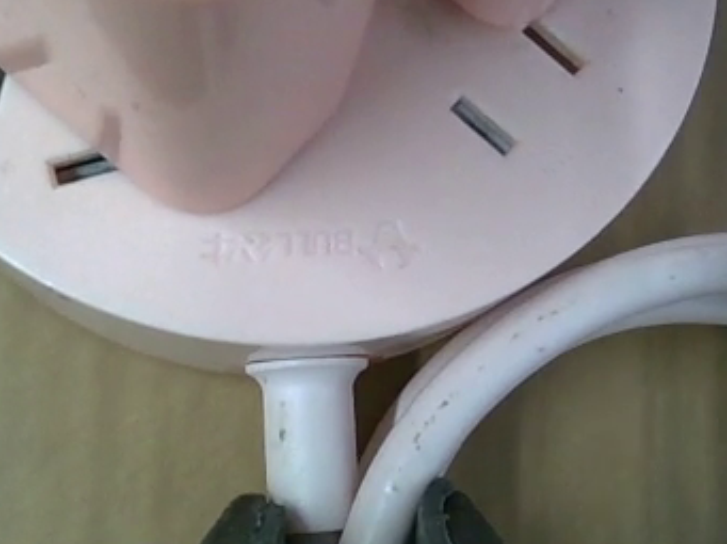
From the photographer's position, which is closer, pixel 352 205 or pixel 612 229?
pixel 352 205

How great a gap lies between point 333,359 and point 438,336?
0.012m

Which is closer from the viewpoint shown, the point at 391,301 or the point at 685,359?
the point at 391,301

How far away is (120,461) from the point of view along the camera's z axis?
104 mm

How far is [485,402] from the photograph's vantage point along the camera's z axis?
0.089m

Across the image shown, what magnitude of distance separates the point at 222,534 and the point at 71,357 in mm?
38

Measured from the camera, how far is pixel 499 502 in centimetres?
11.0

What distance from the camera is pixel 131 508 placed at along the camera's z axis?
0.338ft

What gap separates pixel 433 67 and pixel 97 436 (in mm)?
61

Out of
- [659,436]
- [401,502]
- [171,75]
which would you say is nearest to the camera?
[171,75]

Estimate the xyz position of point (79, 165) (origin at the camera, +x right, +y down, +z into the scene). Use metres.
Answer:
(-0.029, -0.011, 0.085)

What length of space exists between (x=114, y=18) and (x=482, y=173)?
1.94 inches

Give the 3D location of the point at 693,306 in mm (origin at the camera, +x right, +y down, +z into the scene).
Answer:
(41, 4, 104)

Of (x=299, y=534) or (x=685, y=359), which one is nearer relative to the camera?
(x=299, y=534)

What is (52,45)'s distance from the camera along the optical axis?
63 millimetres

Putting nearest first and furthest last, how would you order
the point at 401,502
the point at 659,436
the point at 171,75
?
the point at 171,75
the point at 401,502
the point at 659,436

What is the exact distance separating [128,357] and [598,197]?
6.1cm

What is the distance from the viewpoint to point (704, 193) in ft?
0.404

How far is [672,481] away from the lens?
0.374 ft

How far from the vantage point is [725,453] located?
11.6 cm

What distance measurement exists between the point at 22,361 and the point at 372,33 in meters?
0.059

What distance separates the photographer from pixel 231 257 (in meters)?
0.085

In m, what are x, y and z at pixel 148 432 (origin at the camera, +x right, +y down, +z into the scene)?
(-0.027, 0.020, 0.105)
